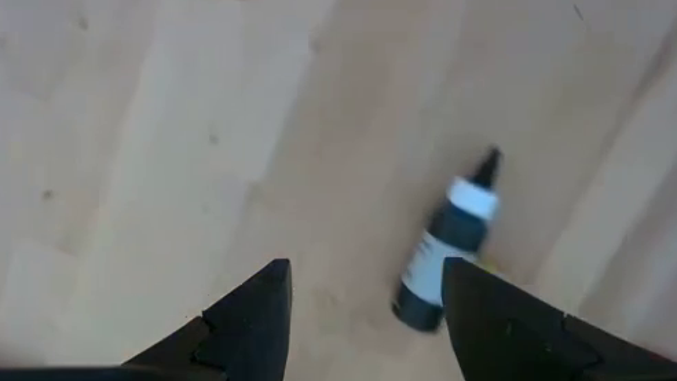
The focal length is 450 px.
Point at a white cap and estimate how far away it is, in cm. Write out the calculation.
Location: (476, 200)
Opposite edges: (448, 188), (496, 209)
Size in pixels = sqrt((496 - 448)**2 + (209 - 188)**2) = 52 px
True size ~ 3.0 cm
Distance from the camera = focal length * true size / size in pixels = 450 * 3.0 / 52 = 26.0 cm
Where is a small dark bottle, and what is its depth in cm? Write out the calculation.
Location: (454, 234)
Opposite edges: (407, 325), (499, 150)
Size in pixels = sqrt((499 - 407)**2 + (325 - 150)**2) = 198 px
True size ~ 12.3 cm
Distance from the camera = focal length * true size / size in pixels = 450 * 12.3 / 198 = 28.0 cm
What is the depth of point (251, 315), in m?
0.074
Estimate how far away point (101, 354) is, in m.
0.329
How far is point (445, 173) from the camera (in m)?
0.283
